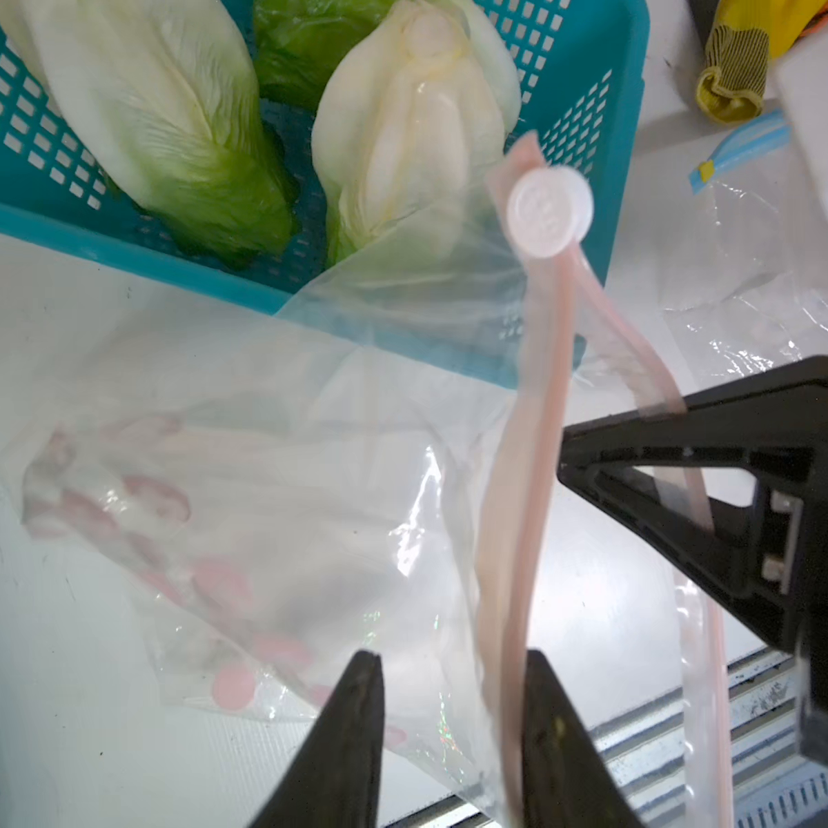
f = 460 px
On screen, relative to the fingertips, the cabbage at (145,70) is higher.
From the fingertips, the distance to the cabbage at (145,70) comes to 260 mm.
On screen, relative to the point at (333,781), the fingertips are higher.
